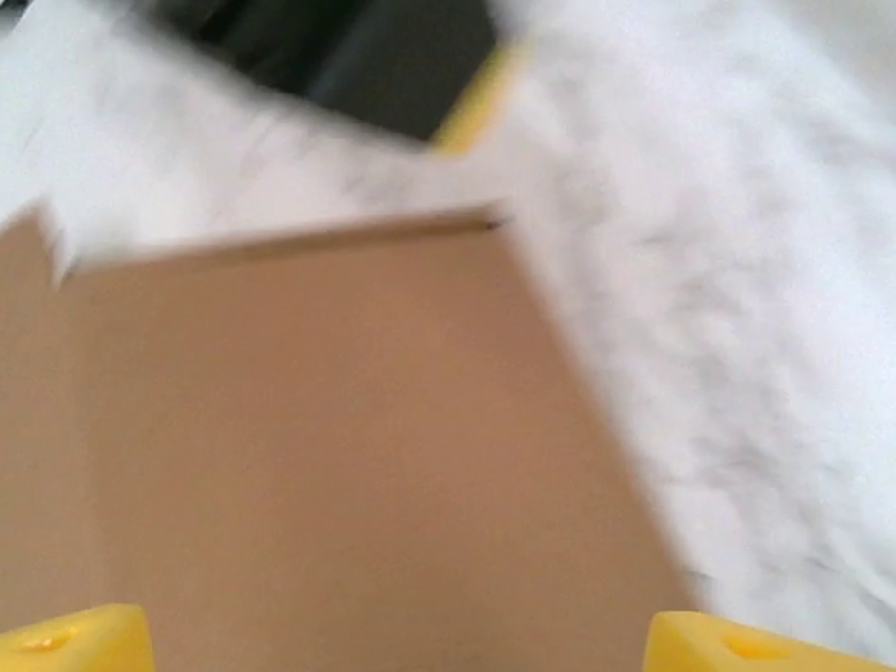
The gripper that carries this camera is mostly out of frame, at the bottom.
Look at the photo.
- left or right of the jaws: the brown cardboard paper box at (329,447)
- The brown cardboard paper box? left.
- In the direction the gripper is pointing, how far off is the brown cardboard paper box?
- 0.125 meters along the approach axis.
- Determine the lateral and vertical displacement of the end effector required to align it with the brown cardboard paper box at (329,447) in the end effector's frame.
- Shift 0.022 meters left and 0.047 meters down.
